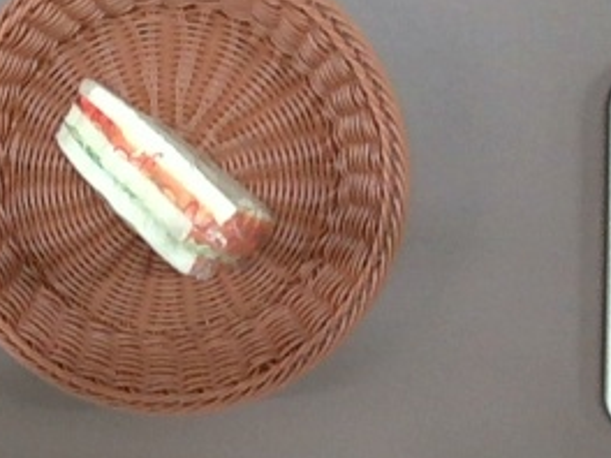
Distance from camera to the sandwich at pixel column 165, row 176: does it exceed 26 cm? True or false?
True.
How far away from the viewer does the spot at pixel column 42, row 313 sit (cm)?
Roughly 57.5 cm.
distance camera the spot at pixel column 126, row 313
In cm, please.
59.7 cm, roughly.
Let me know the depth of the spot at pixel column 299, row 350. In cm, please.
It's 57.9 cm away.
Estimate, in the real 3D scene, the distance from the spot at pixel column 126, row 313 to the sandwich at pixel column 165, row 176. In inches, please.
Around 5.5 in.
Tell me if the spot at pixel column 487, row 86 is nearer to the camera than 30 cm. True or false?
False.
